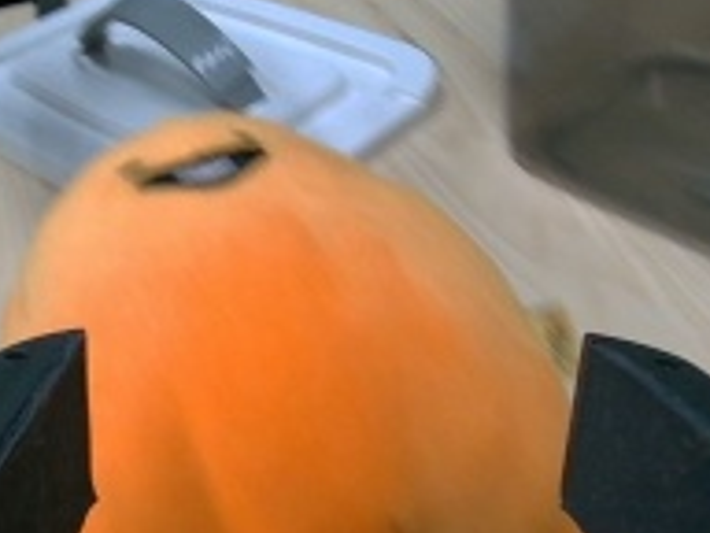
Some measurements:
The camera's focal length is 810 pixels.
1. So which is further, the surface at (72, 468) or the surface at (497, 401)?
the surface at (497, 401)
2. So which is further, the surface at (279, 338) or the surface at (271, 61)?
the surface at (271, 61)
3. So which is further, the surface at (504, 368) or the surface at (127, 501)?
the surface at (504, 368)
